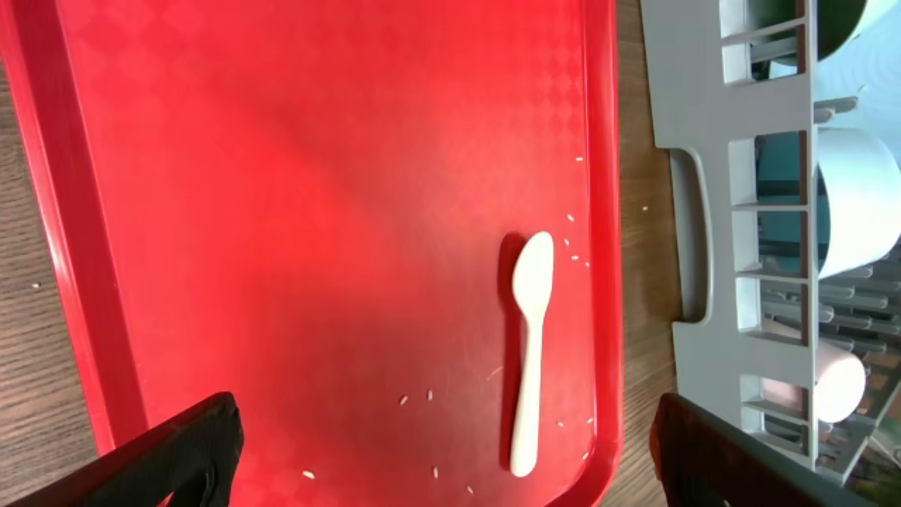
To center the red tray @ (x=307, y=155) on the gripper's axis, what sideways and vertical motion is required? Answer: Relative to where the gripper currently aims, the red tray lies 6.4 centimetres left and 2.2 centimetres up.
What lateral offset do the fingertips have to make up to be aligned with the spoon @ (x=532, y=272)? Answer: The arm's lateral step to align the jaws with the spoon is 5.0 centimetres right.
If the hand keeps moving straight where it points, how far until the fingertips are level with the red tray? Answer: The gripper's remaining advance to be level with the red tray is 13.2 centimetres.
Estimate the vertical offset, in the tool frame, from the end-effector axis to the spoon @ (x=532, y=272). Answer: In the gripper frame, the vertical correction needed to align with the spoon @ (x=532, y=272) is 5.9 centimetres down.
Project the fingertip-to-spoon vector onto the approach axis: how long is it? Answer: The approach-axis offset between the TCP and the spoon is 17.3 centimetres.
